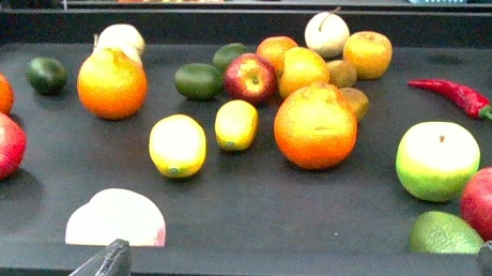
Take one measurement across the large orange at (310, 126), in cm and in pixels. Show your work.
Physical size ≈ 9.7 cm
Edges: (274, 126), (357, 126)
Size in pixels = 357 - 274 = 83 px
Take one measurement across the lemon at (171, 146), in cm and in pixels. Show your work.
Physical size ≈ 6.7 cm
Edges: (148, 146), (206, 146)
Size in pixels = 206 - 148 = 58 px
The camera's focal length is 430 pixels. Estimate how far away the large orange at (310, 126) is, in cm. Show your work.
Depth = focal length * physical size / size in pixels = 430 * 9.7 / 83 = 50.3 cm
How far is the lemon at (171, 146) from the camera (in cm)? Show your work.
Depth = focal length * physical size / size in pixels = 430 * 6.7 / 58 = 49.7 cm
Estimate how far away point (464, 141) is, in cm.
42.9
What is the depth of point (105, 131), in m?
0.602
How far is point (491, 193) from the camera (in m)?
0.362
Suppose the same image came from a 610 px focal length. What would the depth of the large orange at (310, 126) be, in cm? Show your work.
Depth = focal length * physical size / size in pixels = 610 * 9.7 / 83 = 71.3 cm
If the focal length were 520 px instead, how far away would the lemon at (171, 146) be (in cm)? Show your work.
Depth = focal length * physical size / size in pixels = 520 * 6.7 / 58 = 60.1 cm
